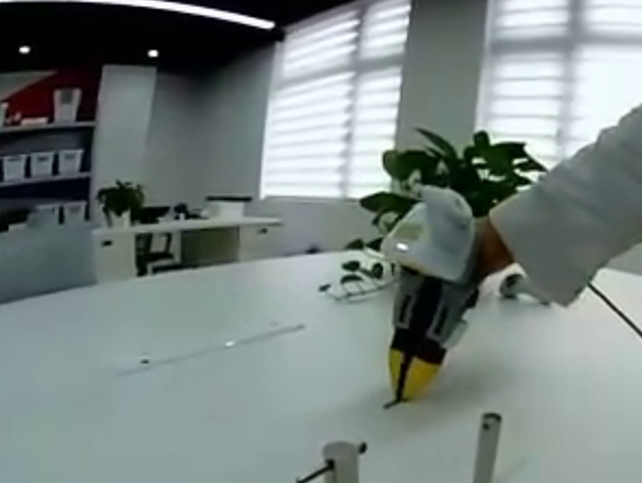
Operator: Which is further into the scene, the point at (62, 312) or the point at (573, 118)? Answer in a sentence.
Robot: The point at (573, 118) is the farther one.
Operator: Which of the point at (101, 157) or the point at (447, 118) is the shorter distance from the camera? Tell me briefly.
Robot: Looks like the point at (447, 118).
Operator: Distance of the point at (292, 172) from the lens? (in cm) Tell me briefly.
Robot: Close to 422 centimeters.
Operator: how much deeper in the frame is the point at (597, 112) than the point at (529, 333)
(in cm) Tell me briefly.
Robot: by 149 centimeters
Operator: Estimate, in the real 3D scene, the distance from the point at (529, 333) to the point at (573, 118). (in cm) Tell me briefly.
Robot: Estimated: 211 centimeters.
Operator: How far from the point at (292, 172) is the point at (101, 157)? (in cm) Tell me briefly.
Robot: Estimated: 235 centimeters.
